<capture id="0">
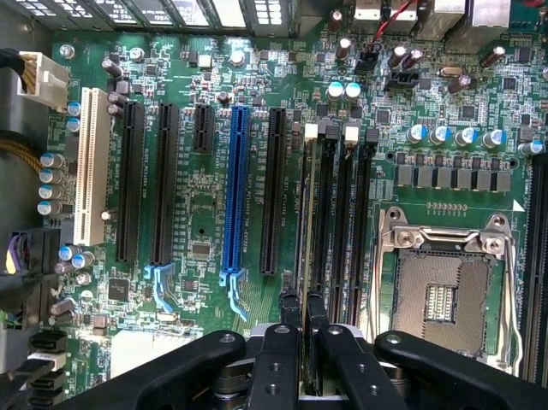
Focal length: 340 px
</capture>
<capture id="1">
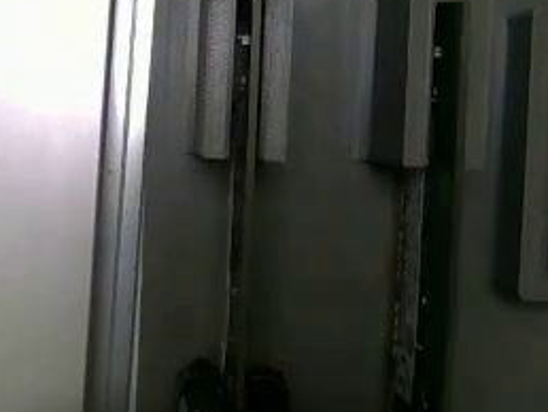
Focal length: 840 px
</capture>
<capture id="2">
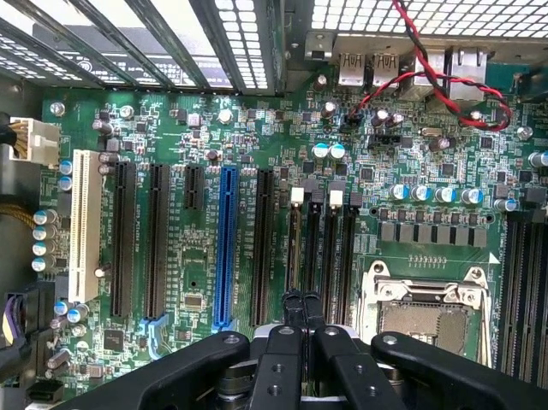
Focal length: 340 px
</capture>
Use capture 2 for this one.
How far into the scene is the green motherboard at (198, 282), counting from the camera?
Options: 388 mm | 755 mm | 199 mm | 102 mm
199 mm

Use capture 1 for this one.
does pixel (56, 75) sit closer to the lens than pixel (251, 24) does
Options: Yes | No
No

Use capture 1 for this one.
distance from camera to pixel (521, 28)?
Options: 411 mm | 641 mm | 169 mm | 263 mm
169 mm

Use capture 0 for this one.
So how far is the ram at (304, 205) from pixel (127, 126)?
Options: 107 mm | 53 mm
107 mm

